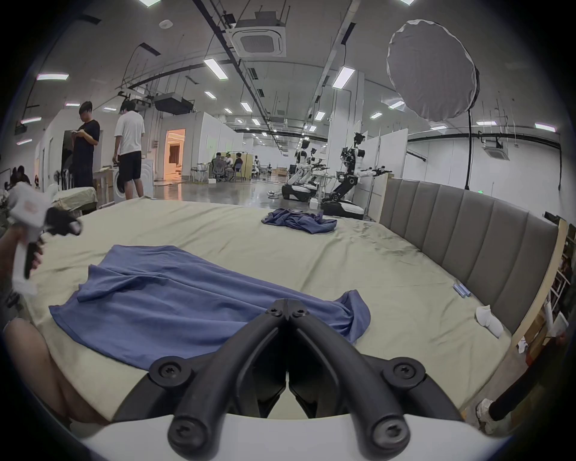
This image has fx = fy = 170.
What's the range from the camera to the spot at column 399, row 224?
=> Around 90.2 centimeters.
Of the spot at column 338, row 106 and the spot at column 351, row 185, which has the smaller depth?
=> The spot at column 351, row 185, it seems.
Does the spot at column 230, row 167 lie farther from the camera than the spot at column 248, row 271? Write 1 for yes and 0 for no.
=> 1
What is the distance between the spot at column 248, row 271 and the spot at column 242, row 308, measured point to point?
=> It comes to 14.0 centimeters.
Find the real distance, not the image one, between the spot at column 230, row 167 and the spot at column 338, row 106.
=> Looks like 498.2 centimeters.
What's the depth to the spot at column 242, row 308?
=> Approximately 28.3 centimeters.
